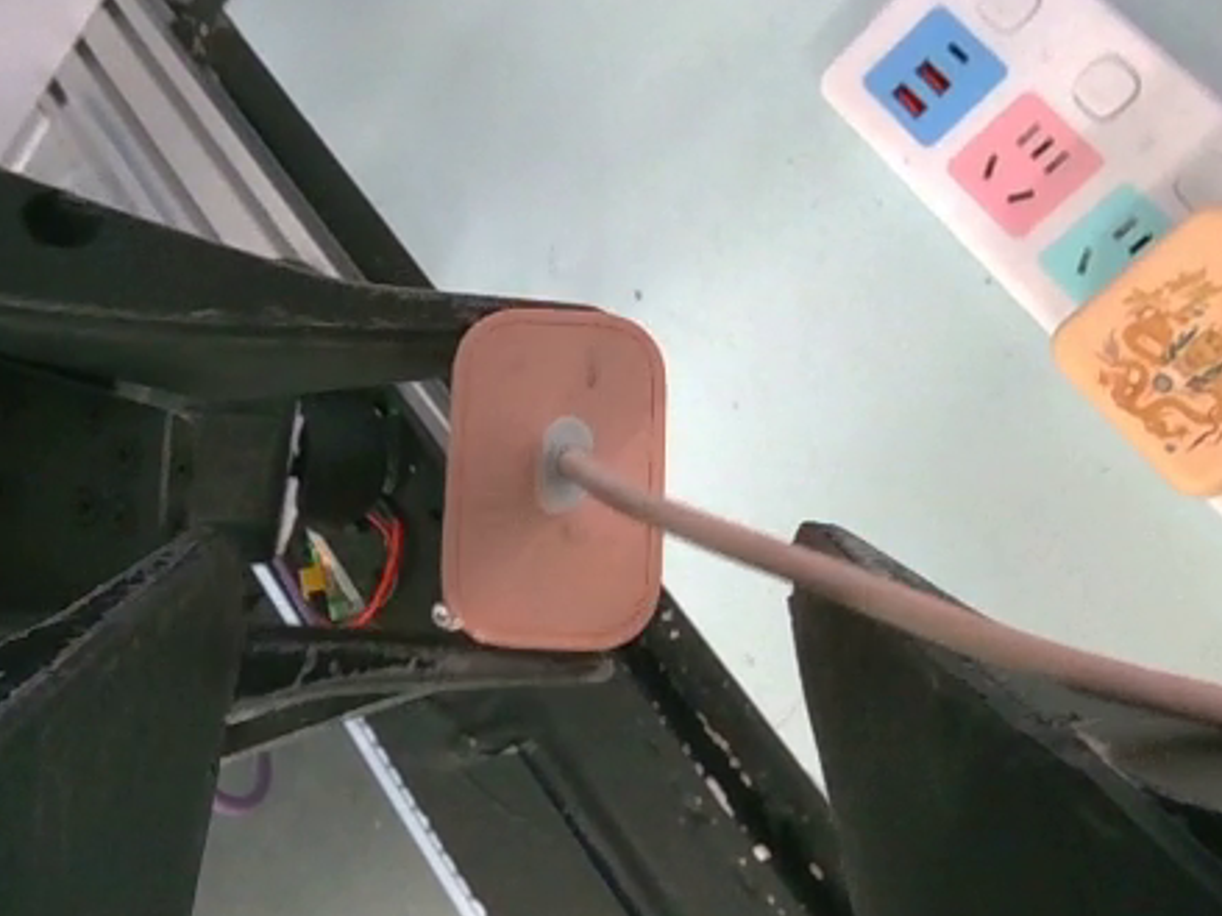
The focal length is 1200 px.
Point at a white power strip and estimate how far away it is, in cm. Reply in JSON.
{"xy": [1036, 121], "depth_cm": 36.9}
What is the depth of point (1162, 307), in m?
0.295
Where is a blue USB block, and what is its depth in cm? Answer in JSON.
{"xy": [939, 70], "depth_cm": 38.7}
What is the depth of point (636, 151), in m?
0.479
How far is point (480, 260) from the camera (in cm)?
51.7
